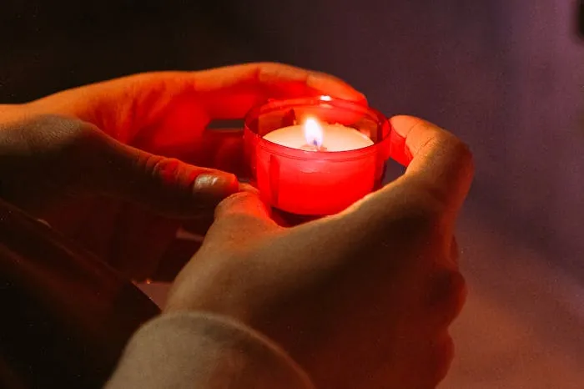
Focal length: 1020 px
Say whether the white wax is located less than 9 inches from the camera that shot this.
No
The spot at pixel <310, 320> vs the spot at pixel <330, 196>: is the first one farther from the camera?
No
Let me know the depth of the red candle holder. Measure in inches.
14.8
